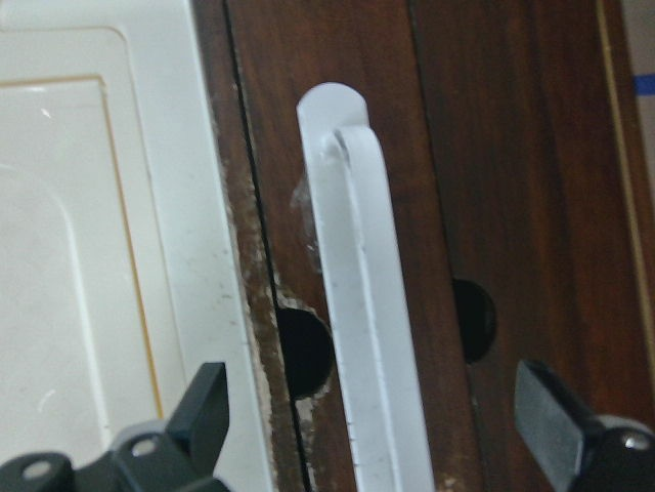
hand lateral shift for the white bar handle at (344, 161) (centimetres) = 0.9 to the left
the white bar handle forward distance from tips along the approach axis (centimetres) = 2.7
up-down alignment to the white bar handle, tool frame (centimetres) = 6.4 up
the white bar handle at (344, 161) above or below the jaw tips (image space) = above
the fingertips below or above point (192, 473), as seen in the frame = above
